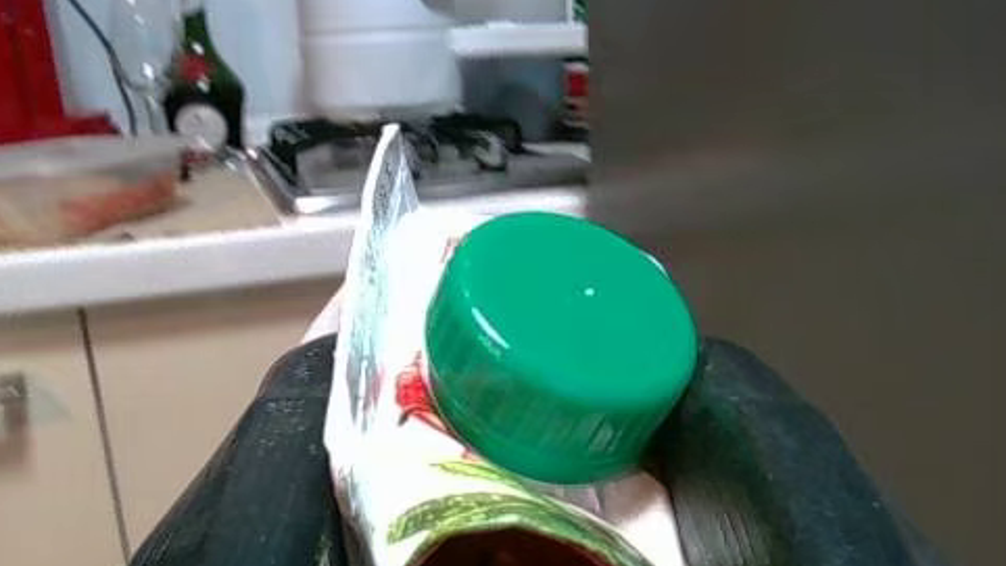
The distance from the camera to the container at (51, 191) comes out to 589mm.
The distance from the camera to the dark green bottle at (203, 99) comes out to 1003mm.
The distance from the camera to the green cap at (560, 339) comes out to 79mm.
